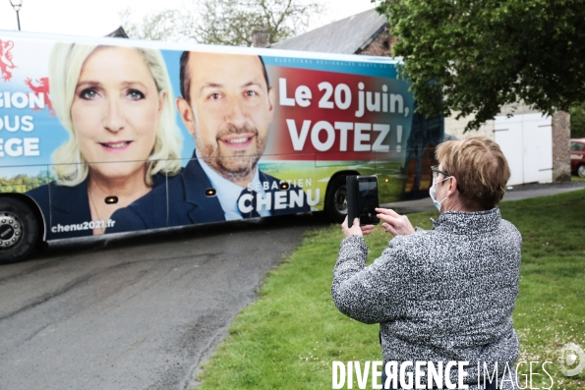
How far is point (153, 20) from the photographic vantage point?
46.8 m

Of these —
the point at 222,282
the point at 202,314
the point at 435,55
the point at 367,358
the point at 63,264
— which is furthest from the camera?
the point at 435,55

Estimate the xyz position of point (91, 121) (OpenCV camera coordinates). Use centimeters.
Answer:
(-324, -119, 1142)

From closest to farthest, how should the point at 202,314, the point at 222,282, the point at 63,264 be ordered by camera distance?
the point at 202,314, the point at 222,282, the point at 63,264

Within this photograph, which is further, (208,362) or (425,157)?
(425,157)

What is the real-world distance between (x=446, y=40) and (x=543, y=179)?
1811cm

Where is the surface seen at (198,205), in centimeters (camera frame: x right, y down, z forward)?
(-171, 20, 1285)

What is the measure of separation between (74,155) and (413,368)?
385 inches

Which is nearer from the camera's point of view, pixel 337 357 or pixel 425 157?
pixel 337 357

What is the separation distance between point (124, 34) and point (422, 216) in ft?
71.0

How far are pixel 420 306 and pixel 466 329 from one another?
0.58 feet

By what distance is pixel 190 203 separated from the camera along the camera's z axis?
12728mm

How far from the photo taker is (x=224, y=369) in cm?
543

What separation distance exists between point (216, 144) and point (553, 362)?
8740 mm

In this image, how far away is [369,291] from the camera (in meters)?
2.43

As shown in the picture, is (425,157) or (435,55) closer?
(435,55)

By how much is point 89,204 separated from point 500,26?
24.5 feet

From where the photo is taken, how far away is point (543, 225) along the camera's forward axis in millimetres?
12396

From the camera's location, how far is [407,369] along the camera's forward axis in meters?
2.46

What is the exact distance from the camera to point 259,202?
13626mm

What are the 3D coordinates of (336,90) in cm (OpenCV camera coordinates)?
(91, -213, 1449)

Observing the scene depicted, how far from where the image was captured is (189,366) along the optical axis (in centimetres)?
571

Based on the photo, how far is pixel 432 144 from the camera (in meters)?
16.4
